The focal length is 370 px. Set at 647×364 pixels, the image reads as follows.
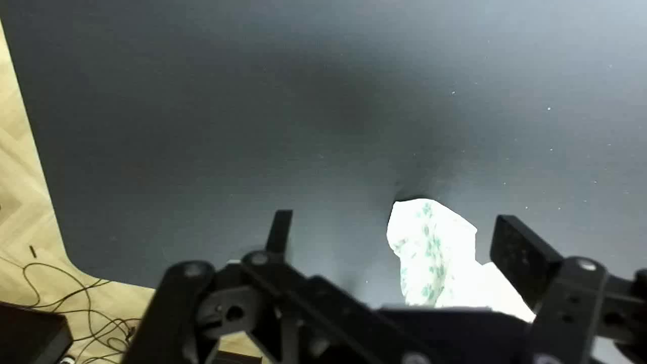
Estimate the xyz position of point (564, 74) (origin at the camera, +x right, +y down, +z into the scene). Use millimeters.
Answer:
(285, -131, 442)

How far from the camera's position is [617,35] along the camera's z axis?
41.5 centimetres

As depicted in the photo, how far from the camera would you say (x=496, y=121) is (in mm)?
482

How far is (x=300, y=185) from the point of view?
1.847 feet

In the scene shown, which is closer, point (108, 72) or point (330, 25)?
point (330, 25)

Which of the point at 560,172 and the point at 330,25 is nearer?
the point at 330,25

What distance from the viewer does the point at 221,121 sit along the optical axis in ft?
1.693

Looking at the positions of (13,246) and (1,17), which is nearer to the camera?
(1,17)

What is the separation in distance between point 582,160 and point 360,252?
346mm

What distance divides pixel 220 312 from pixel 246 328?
1.1 centimetres

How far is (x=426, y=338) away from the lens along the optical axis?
0.085 meters

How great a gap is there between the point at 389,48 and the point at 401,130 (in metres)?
0.108

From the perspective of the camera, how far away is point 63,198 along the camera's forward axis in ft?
2.037

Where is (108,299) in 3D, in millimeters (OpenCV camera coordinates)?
(-1164, 620, 1995)

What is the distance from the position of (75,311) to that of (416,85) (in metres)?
2.357

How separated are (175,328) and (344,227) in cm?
52.0

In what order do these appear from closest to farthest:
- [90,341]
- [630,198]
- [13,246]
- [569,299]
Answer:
[569,299]
[630,198]
[13,246]
[90,341]

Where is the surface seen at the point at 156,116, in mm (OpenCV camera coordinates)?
(-237, -95, 521)

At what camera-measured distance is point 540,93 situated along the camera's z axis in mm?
457

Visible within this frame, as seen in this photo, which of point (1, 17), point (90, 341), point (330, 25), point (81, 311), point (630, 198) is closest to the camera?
point (330, 25)

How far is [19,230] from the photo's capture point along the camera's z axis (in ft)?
5.863

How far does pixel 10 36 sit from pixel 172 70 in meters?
0.209

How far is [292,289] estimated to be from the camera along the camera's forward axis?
94 mm
